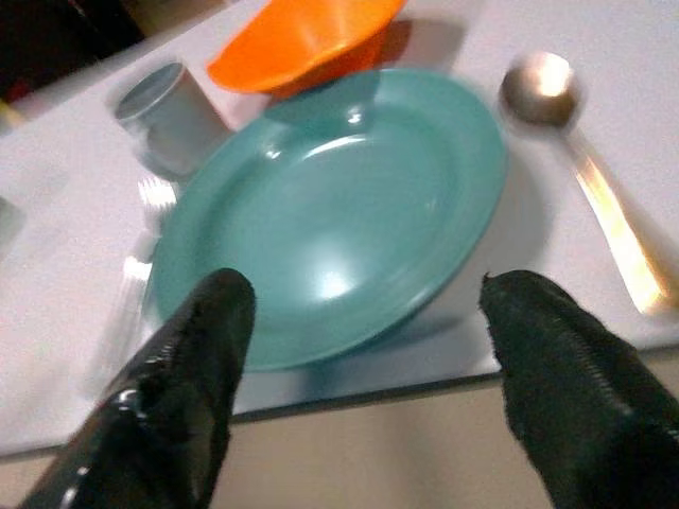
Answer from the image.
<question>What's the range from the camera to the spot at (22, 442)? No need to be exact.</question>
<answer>28 cm.</answer>
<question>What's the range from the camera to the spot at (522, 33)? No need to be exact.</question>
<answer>29 cm.</answer>
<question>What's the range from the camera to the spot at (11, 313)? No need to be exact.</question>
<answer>39 cm.</answer>
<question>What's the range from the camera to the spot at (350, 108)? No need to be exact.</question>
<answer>29 cm.</answer>
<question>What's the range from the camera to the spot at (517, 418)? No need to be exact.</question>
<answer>9 cm.</answer>
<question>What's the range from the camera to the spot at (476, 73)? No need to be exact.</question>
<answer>29 cm.</answer>
